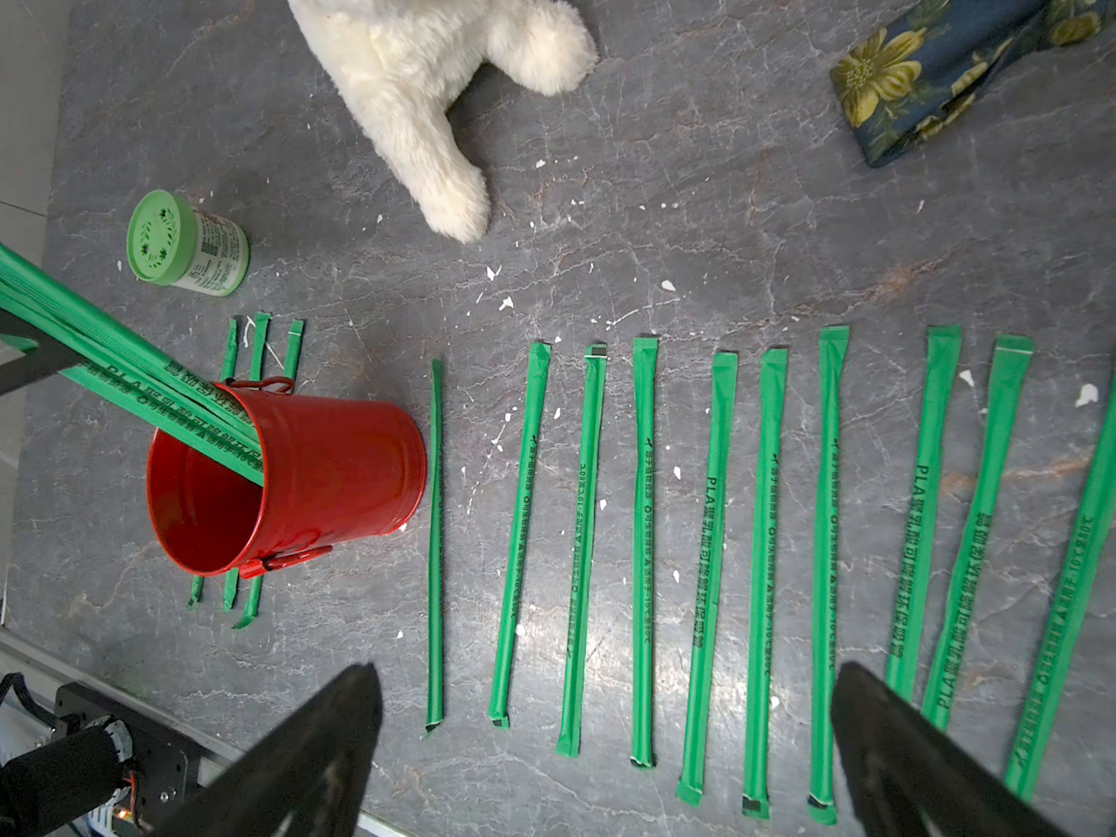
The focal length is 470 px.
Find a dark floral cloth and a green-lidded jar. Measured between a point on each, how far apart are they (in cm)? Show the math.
Dark floral cloth: pixel (914, 74), depth ≈ 22.5 cm
Green-lidded jar: pixel (184, 245), depth ≈ 35.8 cm
Gap in the image plane ≈ 47.4 cm
Depth gap = 35.8 - 22.5 = 13.3 cm
Straight-line distance = √(gap in the image plane² + depth gap²) = √(47.4² + 13.3²) = 49.2 cm
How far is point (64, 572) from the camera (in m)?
0.48
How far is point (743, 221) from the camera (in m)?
0.27
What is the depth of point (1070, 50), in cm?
22.4
